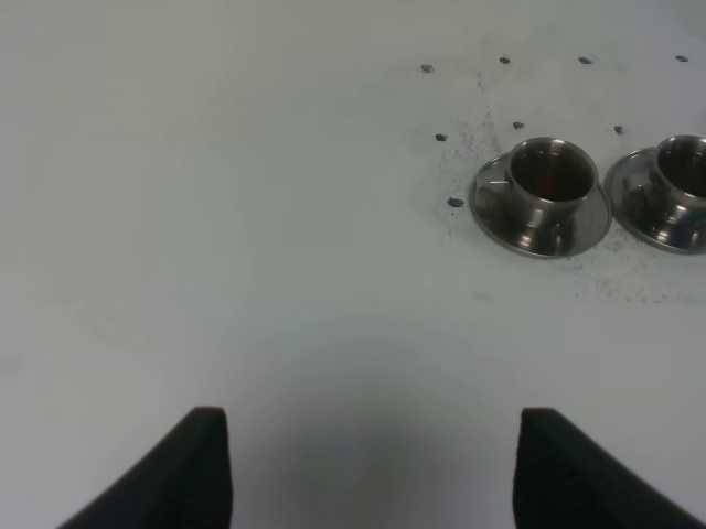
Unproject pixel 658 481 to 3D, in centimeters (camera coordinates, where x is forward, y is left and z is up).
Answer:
(34.9, -15.4, -11.0)

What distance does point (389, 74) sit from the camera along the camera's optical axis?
543mm

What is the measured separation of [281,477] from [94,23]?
1.386 ft

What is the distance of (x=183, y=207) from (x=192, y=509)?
36.6 cm

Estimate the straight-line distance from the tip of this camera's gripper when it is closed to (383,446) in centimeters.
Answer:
23.9

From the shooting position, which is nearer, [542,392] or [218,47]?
[542,392]

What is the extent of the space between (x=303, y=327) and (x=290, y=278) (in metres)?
0.037

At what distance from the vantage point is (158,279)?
40.9cm

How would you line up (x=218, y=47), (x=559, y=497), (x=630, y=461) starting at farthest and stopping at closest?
(x=218, y=47), (x=630, y=461), (x=559, y=497)

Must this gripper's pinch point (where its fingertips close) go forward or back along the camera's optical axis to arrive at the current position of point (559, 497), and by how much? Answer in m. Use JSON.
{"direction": "back", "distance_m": 0.022}

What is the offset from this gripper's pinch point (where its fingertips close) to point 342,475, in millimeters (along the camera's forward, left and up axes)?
(220, 12, -76)

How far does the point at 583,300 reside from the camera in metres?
0.419

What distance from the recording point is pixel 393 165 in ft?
1.577

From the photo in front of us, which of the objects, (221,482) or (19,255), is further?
(19,255)

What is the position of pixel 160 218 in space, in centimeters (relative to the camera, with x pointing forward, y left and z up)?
(43.8, 12.9, 3.3)

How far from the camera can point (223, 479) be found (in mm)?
116

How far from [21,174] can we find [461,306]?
0.306m

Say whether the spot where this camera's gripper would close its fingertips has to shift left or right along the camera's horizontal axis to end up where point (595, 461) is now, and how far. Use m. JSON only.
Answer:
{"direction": "right", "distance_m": 0.031}

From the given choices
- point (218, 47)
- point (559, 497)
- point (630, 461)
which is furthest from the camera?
point (218, 47)

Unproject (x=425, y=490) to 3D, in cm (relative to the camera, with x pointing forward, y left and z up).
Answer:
(34.0, -3.4, -11.3)

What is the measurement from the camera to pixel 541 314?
1.347 feet

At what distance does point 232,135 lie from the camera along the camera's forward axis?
0.490m

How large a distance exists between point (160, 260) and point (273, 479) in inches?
6.22

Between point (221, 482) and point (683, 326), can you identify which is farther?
point (683, 326)

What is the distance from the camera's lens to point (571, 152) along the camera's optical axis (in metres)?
0.442

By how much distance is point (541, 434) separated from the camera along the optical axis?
108 millimetres

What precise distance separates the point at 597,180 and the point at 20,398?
36.1 centimetres
